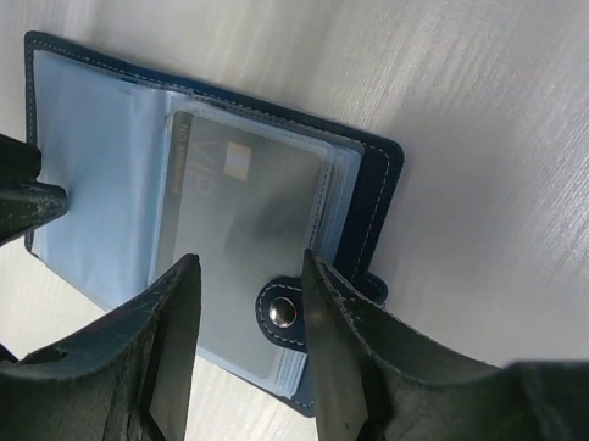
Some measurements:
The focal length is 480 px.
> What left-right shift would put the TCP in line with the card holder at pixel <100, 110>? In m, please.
0.057 meters to the left
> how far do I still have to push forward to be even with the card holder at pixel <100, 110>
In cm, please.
6.0 centimeters
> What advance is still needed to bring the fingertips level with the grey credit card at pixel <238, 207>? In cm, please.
2.0 centimeters
